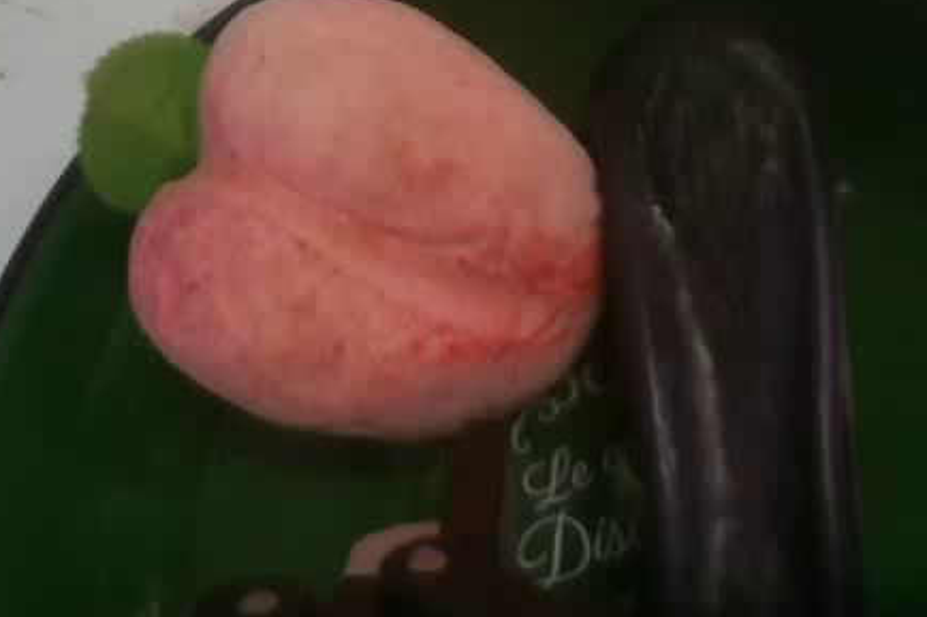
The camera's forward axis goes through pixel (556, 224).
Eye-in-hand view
pos of the pink plush peach relative to cam, x right, y down, z forward, in centimetres
Answer:
[-2.7, 0.6, 18.7]
Report the vector from the camera to the dark purple eggplant as three numbers in centimetres, with axes x right, y down, z forward.
Answer:
[2.4, -0.7, 19.9]
